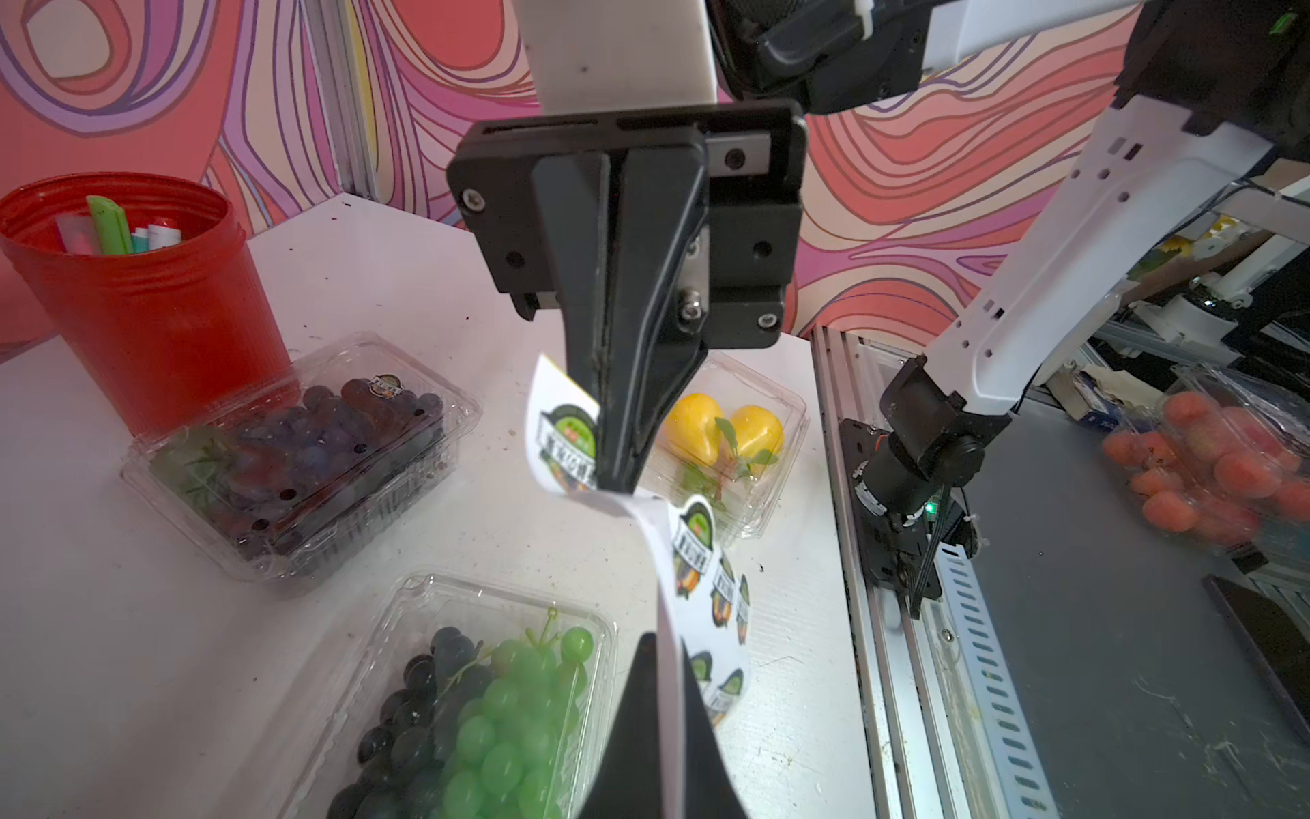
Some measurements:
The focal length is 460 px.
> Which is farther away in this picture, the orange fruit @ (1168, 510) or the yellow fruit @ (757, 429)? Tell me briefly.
The orange fruit is further.
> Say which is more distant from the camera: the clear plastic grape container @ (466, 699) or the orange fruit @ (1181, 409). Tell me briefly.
It would be the orange fruit.
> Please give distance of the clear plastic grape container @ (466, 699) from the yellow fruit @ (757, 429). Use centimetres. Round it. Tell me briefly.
Best guess: 28 centimetres.
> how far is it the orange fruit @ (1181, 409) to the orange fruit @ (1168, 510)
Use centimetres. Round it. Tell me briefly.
It comes to 11 centimetres.
